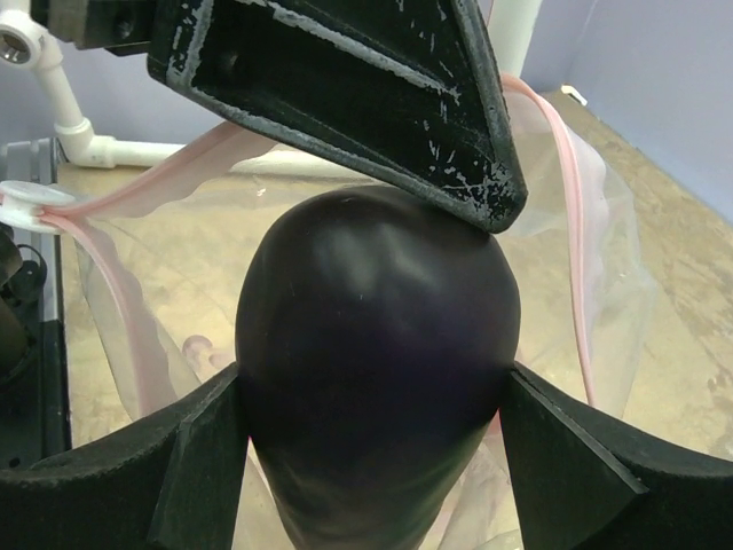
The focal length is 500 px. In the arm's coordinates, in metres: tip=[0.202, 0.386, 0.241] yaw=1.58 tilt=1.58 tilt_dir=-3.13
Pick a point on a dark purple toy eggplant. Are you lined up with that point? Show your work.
Dark purple toy eggplant: at (377, 334)
Where the gripper would land, going straight down: (378, 369)
Gap right in the picture: about -0.003 m
Gap up in the picture: about -0.019 m (measured parallel to the ground, though from here the point appears above the landing spot)
Picture right, in the arm's axes = (cos(yaw), sin(yaw)) = (cos(1.58), sin(1.58)) = (-0.009, 1.000)
Picture up, in the arm's axes = (-sin(yaw), cos(yaw)) = (-1.000, -0.009)
Move = gap right * picture right + gap up * picture up = -0.003 * (-0.009, 1.000) + (-0.019) * (-1.000, -0.009) = (0.019, -0.003) m
Target = tip + move = (0.202, 0.386) + (0.019, -0.003) = (0.221, 0.383) m
Distance to move = sqrt(0.019^2 + (-0.003)^2) = 0.019 m
Lined up (within 0.02 m)? 0.019 < 0.02, so yes
